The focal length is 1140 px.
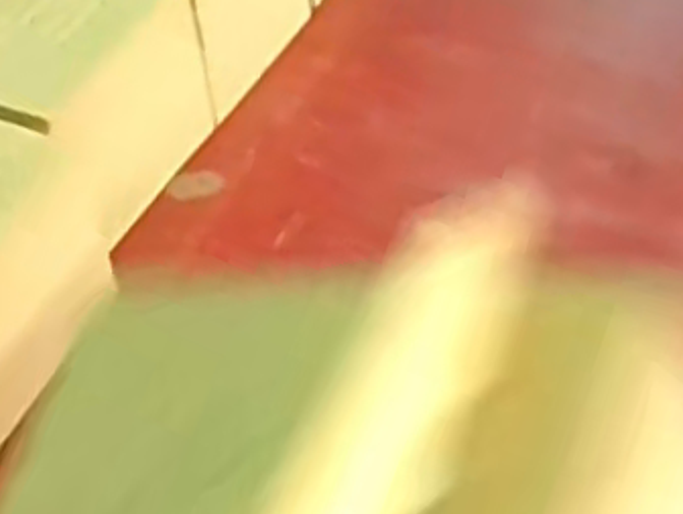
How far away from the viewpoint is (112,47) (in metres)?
0.712

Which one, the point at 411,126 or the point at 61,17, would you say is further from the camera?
the point at 411,126

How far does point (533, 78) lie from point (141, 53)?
0.310 meters

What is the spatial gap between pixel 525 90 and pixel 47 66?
0.364 m

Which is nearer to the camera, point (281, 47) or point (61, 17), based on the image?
point (61, 17)

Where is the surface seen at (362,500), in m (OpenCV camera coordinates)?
(0.003, 0.034, 0.154)

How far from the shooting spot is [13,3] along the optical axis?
74.1cm

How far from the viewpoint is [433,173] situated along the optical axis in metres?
0.798

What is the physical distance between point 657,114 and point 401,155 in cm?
19.4

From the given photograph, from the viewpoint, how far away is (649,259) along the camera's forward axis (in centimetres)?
72.6

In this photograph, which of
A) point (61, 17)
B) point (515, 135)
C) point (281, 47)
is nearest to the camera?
point (61, 17)

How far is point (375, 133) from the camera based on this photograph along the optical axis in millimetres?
820

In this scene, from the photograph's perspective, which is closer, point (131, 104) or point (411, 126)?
point (131, 104)

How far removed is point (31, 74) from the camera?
2.265 ft

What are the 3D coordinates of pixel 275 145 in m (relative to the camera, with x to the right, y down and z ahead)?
(-0.046, -0.076, 0.803)

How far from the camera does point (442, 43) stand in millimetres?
922

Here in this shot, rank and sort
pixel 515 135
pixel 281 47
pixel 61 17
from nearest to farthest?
pixel 61 17 < pixel 515 135 < pixel 281 47

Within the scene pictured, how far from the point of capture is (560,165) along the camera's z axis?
80.1cm

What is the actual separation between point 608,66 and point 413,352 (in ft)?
2.551

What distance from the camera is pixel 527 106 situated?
2.817 feet

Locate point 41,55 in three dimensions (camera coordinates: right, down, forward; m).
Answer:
(-0.179, -0.119, 0.695)

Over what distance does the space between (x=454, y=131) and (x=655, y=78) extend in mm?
169

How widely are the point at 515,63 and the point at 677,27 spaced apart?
142 mm
